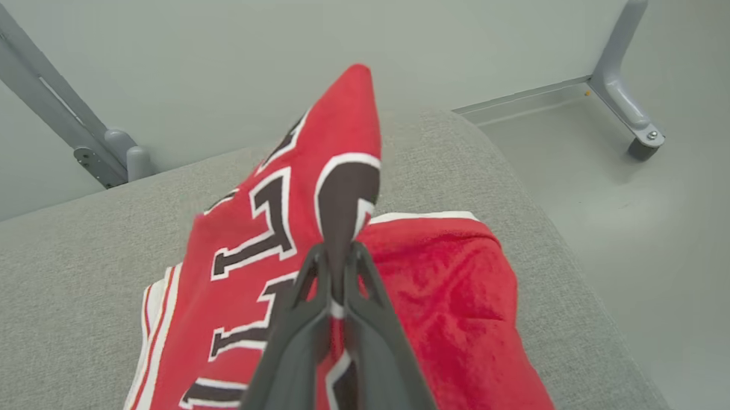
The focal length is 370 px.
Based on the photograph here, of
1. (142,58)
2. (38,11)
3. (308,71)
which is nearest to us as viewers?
(38,11)

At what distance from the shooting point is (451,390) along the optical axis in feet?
0.661

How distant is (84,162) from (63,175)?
5.3 cm

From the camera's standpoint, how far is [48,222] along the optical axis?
1.017 feet

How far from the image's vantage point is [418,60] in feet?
1.979

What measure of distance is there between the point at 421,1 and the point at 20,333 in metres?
0.584

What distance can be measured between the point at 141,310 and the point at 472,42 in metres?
0.598

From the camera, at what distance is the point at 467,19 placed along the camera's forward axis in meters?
0.575

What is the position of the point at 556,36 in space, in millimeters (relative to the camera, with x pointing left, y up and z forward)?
(-322, 284, 664)

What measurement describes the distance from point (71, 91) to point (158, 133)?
0.125 metres

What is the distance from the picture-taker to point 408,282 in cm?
23.9

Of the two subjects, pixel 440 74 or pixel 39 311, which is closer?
pixel 39 311

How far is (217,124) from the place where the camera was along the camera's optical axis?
0.565m

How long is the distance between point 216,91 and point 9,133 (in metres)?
0.301

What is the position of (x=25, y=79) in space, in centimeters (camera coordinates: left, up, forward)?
(43.1, 16.3, 41.5)

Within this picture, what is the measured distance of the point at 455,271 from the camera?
0.795 feet

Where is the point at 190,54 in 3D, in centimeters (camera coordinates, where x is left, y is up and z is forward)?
(23.1, 20.0, 46.8)

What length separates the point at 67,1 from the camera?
371 mm

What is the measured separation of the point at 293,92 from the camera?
56.9 centimetres

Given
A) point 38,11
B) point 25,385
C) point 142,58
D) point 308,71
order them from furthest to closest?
point 308,71
point 142,58
point 38,11
point 25,385

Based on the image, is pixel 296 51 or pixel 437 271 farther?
pixel 296 51

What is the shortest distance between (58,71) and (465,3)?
0.559 metres

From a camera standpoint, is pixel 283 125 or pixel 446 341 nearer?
pixel 446 341
